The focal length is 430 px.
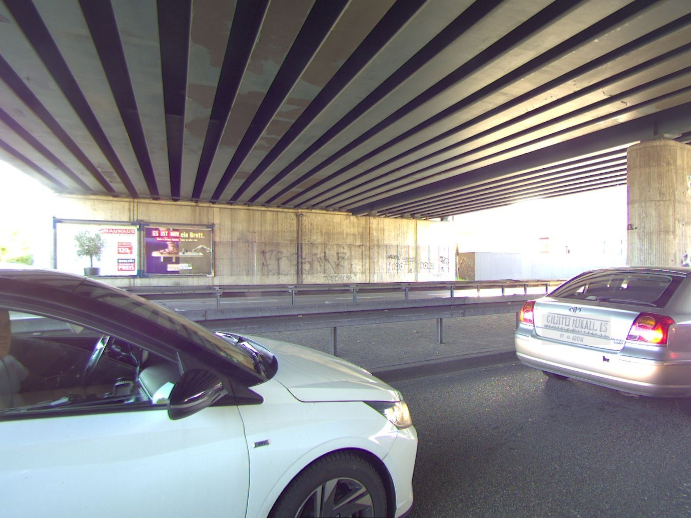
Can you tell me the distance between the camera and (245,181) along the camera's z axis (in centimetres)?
2352

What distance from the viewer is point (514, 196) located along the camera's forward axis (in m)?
25.9

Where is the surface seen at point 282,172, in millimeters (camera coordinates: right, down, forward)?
(-3022, -3966, 20351)

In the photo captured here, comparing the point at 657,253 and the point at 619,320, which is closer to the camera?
the point at 619,320

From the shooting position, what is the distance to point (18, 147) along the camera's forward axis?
46.7ft

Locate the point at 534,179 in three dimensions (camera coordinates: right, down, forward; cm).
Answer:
(931, -377, 2089)

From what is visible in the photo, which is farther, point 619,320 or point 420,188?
point 420,188

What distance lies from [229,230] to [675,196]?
69.1 feet

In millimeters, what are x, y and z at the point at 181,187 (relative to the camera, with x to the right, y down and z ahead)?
(-8521, -3572, 22155)

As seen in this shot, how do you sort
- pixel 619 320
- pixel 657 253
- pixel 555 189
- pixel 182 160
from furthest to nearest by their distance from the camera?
pixel 555 189, pixel 182 160, pixel 657 253, pixel 619 320

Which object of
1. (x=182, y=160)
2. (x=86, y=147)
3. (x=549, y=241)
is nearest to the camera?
(x=86, y=147)

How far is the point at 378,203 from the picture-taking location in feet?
98.7

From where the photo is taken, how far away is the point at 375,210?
106 ft

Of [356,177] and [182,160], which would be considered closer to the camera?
[182,160]

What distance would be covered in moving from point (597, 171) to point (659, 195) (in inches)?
288

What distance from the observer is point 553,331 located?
4.58m

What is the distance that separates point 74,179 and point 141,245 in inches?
175

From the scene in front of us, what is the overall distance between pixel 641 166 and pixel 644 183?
494 millimetres

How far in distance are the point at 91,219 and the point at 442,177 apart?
18345mm

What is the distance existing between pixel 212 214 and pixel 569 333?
75.9 ft

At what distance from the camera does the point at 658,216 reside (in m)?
12.0

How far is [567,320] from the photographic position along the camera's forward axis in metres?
4.42

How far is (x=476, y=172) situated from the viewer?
20.4m
